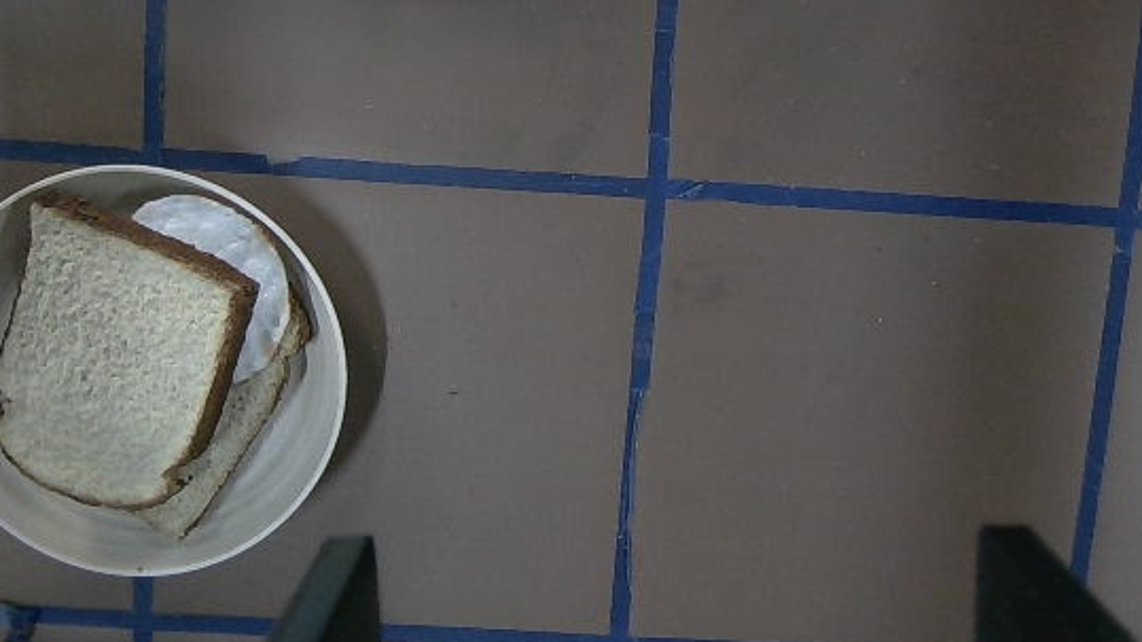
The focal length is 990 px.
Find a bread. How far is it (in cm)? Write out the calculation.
Position in the image: (130, 323)
Opposite edges: (8, 330), (228, 393)
Apparent span = √((228 − 8)² + (393 − 330)²) = 229 px
True span ≈ 10.7 cm
Distance from the camera = focal length × true span / apparent span = 990 × 10.7 / 229 = 46.3 cm
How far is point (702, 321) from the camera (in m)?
0.49
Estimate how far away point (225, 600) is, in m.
0.51
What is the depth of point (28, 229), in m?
0.47
